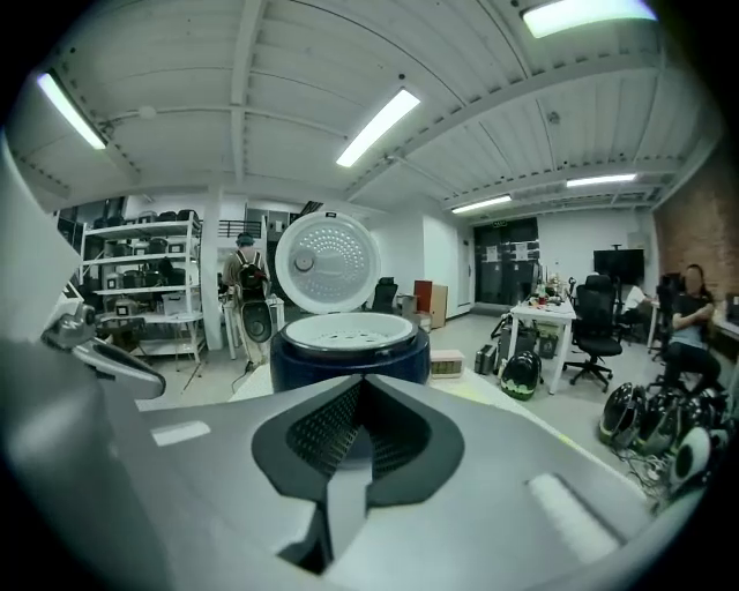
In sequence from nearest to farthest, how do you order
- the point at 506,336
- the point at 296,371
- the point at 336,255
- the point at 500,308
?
the point at 296,371 → the point at 336,255 → the point at 506,336 → the point at 500,308

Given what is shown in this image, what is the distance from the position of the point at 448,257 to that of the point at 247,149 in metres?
4.265

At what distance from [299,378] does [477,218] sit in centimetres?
524.1

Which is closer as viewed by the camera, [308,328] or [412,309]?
[308,328]

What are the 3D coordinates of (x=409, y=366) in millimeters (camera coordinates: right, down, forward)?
(54, 97, 207)

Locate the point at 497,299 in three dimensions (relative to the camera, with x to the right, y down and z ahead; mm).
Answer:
(3643, 264, 4218)

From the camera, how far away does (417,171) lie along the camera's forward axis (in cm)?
250.4

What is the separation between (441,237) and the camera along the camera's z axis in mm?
3664

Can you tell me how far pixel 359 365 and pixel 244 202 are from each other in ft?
30.639

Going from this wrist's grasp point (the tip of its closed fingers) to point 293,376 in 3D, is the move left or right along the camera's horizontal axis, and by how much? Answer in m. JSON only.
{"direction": "left", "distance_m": 0.086}

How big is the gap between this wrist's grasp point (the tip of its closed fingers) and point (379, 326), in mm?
259

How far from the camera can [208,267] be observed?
2109 mm

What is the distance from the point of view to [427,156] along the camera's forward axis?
6.911ft

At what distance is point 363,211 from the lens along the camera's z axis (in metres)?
4.423

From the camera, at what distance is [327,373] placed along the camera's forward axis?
0.185 m

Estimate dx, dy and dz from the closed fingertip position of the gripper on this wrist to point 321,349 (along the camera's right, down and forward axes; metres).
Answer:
(-0.048, 0.019, 0.095)

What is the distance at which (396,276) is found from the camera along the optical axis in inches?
156.73

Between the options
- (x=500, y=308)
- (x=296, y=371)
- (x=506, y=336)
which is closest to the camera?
(x=296, y=371)

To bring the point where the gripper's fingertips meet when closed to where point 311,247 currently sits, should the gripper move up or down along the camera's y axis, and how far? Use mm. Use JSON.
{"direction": "up", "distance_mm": 158}

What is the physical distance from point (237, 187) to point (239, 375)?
9.152 feet

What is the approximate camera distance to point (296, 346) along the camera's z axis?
219 millimetres

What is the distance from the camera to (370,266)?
47.5 cm

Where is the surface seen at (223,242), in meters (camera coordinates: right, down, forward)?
(-6.268, -2.066, 6.263)

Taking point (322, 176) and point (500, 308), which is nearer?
point (322, 176)

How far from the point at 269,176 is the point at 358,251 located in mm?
3154

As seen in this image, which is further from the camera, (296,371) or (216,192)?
(216,192)

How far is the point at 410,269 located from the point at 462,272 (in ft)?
5.586
